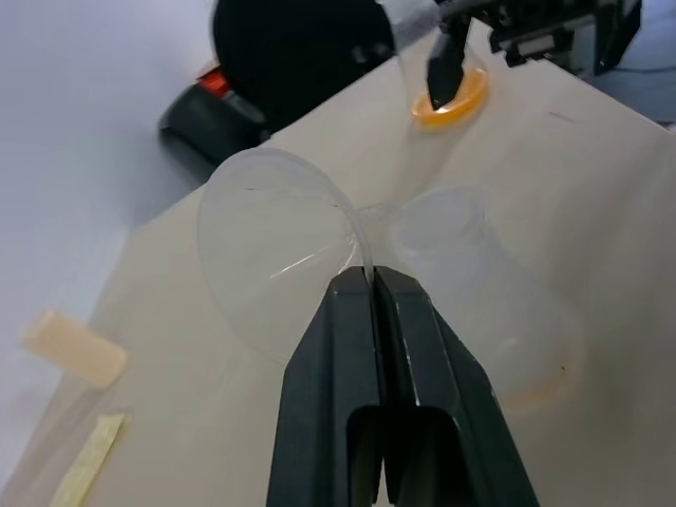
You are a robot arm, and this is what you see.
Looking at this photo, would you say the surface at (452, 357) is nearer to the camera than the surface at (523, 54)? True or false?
True.
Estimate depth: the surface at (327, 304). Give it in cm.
Approx. 7.3 centimetres.
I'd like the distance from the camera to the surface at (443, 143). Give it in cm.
Approx. 48.6 centimetres.
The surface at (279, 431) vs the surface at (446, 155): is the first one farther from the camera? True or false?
False.
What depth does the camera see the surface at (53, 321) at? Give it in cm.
Approx. 50.5 centimetres.
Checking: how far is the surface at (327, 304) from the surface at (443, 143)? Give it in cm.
Approx. 45.4 centimetres.
